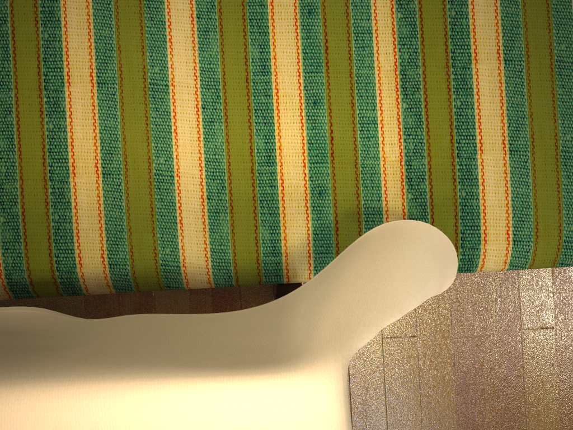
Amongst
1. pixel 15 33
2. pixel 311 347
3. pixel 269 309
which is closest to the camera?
pixel 311 347

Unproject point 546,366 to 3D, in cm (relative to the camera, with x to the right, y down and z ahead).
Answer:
(67, 39, 127)

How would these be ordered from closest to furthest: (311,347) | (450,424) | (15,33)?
(311,347), (15,33), (450,424)

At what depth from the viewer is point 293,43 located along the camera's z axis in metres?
0.93

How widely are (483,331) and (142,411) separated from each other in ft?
3.30

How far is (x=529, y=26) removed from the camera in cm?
93

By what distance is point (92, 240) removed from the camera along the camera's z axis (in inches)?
36.4

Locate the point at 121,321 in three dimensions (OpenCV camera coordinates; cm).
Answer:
(-24, 16, 74)

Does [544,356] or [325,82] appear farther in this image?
[544,356]

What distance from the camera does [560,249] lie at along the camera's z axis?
0.94 metres

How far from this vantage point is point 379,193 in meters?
0.93

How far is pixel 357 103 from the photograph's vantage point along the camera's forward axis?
93cm

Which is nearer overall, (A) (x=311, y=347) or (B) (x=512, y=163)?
(A) (x=311, y=347)

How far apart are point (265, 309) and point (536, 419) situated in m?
0.94

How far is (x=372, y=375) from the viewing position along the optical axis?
4.17 ft

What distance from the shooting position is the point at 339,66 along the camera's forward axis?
926 millimetres

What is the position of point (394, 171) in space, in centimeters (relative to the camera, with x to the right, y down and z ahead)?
(20, -8, 93)

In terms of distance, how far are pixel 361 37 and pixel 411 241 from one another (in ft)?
1.39

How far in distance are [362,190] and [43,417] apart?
63 centimetres

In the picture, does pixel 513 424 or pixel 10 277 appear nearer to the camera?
pixel 10 277

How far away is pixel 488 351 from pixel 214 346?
0.92m

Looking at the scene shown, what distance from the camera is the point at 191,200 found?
92 centimetres

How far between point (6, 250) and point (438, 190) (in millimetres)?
814
